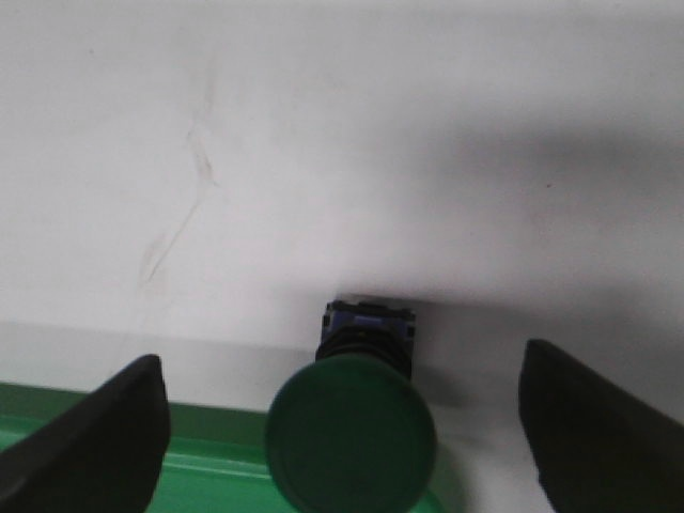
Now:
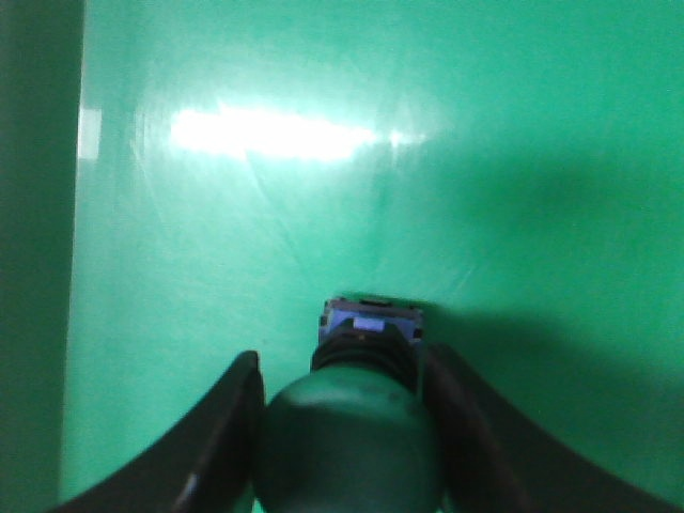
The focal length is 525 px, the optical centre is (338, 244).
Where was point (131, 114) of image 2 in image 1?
out of view
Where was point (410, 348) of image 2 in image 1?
moved
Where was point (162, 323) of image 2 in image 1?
out of view
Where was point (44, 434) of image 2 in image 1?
out of view
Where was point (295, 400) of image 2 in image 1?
moved
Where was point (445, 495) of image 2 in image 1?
on the gripper
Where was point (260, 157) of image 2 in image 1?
out of view
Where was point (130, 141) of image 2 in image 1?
out of view
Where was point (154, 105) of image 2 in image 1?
out of view
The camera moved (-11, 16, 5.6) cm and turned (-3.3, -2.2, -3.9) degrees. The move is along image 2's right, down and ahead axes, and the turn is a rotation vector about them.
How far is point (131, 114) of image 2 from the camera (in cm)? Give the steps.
In image 1: out of view, so can't triangulate
Depth: about 18.1 cm
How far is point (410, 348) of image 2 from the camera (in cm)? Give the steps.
In image 1: it moved, so can't triangulate
Depth: about 15.1 cm
